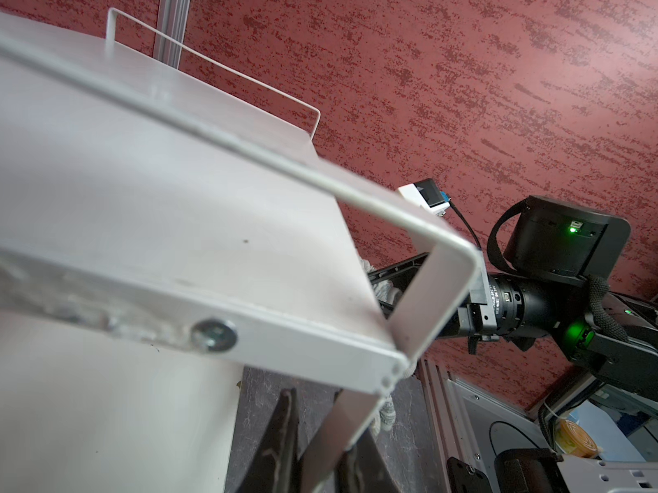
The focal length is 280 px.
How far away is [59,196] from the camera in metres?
0.059

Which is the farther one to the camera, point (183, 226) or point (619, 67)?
point (619, 67)

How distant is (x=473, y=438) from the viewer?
0.535 metres

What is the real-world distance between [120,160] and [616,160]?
681 millimetres

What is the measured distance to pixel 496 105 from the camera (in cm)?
47.8

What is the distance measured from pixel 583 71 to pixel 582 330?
16.52 inches

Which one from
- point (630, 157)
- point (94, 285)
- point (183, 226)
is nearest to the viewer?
point (94, 285)

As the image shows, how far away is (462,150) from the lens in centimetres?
50.9

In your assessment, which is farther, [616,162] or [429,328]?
[616,162]

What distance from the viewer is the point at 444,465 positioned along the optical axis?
1.509 ft

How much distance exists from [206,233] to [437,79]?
52.9 centimetres

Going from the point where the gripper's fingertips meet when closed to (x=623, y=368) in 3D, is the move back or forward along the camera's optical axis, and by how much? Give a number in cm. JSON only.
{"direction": "forward", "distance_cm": 13.2}

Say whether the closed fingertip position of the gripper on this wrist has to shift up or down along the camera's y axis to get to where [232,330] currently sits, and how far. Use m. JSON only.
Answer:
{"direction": "up", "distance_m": 0.035}

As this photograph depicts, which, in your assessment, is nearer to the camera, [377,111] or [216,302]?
[216,302]

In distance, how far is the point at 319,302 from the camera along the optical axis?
0.069 m

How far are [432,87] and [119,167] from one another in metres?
0.524

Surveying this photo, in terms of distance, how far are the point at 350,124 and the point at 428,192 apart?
30.1cm

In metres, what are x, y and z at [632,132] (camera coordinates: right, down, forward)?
(0.485, -0.171, 0.464)

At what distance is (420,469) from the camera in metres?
0.436

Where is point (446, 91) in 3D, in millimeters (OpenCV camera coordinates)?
(199, -248, 481)

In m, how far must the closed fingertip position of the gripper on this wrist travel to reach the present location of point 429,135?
0.511

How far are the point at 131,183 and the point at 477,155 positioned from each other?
556 mm

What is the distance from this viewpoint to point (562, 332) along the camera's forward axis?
0.257 meters

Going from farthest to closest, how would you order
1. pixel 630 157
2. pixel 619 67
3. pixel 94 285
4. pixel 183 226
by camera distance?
pixel 630 157 → pixel 619 67 → pixel 183 226 → pixel 94 285

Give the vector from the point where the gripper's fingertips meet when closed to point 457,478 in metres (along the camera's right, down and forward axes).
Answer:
(0.202, 0.286, 0.343)

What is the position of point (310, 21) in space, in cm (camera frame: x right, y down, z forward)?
(-3.2, -36.3, 47.3)

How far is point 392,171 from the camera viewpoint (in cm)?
53.9
